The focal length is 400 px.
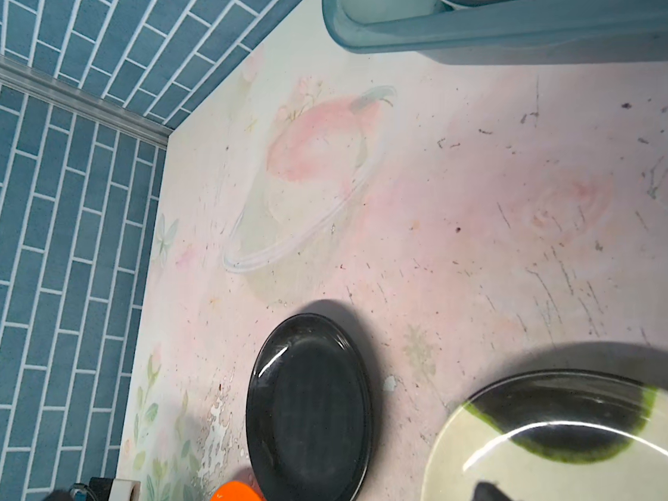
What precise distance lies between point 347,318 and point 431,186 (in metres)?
0.11

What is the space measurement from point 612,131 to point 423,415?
17.6 centimetres

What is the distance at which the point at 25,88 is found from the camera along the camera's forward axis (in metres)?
0.65

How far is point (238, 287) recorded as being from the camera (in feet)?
1.51

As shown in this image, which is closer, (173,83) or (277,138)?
(277,138)

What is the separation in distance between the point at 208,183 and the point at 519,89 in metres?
0.43

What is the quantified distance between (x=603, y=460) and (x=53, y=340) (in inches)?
29.85

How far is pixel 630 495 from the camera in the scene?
0.19 metres

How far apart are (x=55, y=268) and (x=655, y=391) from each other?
0.79 m

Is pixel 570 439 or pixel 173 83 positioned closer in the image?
pixel 570 439

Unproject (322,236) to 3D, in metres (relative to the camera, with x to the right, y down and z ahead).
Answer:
(-0.013, -0.011, 0.371)

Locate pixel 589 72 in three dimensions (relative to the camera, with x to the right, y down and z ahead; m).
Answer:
(0.131, -0.087, 0.246)

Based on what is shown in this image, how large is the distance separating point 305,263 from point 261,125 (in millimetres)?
210

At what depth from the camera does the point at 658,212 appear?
21.1 cm

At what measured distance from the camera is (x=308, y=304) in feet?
1.19

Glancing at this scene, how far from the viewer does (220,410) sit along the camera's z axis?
17.02 inches

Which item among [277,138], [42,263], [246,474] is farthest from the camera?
[42,263]

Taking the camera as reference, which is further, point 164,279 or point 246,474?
point 164,279

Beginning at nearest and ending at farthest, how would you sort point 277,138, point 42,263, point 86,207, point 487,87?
point 487,87 < point 277,138 < point 42,263 < point 86,207

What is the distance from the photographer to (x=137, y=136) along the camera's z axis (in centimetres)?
78.3

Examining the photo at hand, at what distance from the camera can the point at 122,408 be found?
70.1cm

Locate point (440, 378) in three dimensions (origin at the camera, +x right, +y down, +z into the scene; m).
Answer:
(0.063, 0.075, 0.262)

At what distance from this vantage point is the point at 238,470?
385 mm
